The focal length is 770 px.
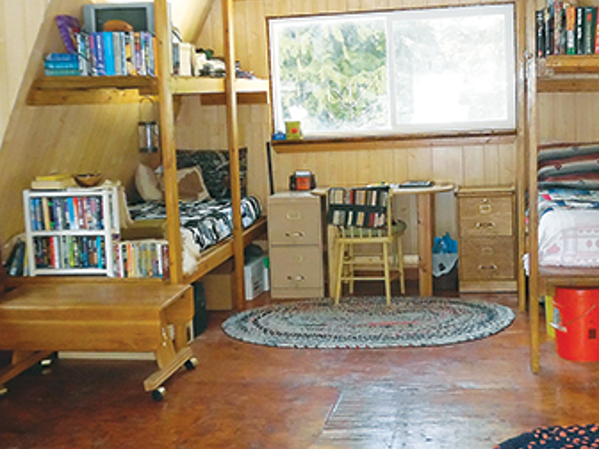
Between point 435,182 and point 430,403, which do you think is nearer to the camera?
point 430,403

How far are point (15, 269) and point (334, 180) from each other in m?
2.64

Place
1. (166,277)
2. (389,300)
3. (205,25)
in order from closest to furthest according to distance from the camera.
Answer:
1. (166,277)
2. (389,300)
3. (205,25)

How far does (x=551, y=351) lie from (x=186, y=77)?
2.56 meters

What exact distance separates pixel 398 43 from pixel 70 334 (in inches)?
135

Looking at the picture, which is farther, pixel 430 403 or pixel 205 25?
pixel 205 25

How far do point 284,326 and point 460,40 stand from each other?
263 centimetres

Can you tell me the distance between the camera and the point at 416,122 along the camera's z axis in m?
5.90

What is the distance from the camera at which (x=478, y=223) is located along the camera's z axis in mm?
5208

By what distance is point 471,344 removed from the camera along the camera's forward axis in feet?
13.6

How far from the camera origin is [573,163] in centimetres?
516

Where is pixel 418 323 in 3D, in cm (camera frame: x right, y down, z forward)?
(72, 60, 461)

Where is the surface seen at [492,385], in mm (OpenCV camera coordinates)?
(902, 749, 3537)

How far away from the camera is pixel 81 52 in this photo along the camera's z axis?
13.3 feet

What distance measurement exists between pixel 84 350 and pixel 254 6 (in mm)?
3347

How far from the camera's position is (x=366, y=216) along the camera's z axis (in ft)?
16.2

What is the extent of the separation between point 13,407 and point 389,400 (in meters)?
1.74

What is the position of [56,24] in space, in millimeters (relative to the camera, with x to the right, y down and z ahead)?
(-1268, -1053, 4075)

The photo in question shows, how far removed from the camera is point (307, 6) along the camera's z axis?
588 cm

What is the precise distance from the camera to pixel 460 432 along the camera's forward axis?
120 inches

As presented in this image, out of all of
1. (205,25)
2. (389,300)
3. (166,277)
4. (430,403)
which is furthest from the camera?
(205,25)

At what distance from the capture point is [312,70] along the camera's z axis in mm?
6000

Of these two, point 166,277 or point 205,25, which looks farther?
point 205,25
